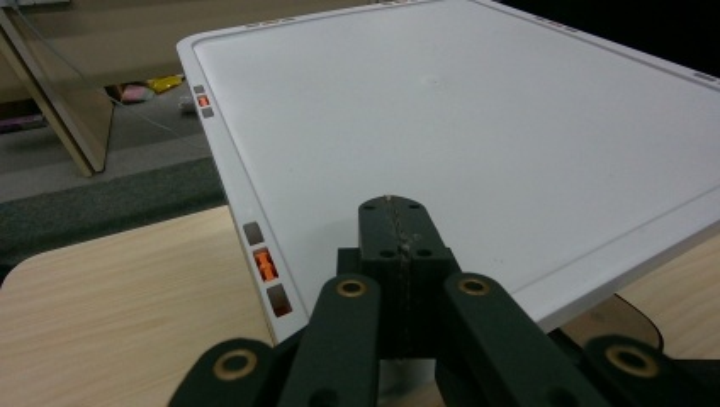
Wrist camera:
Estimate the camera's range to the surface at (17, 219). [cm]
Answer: 125.5 centimetres, roughly.
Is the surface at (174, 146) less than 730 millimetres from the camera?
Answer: No.
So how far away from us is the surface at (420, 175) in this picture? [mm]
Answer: Roughly 131 millimetres.
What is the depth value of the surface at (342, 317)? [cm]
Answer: Roughly 6.2 centimetres.
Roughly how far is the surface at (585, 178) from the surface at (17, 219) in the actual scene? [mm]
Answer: Roughly 1688 millimetres.
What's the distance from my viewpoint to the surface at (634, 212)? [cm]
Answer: 10.4 centimetres or so.
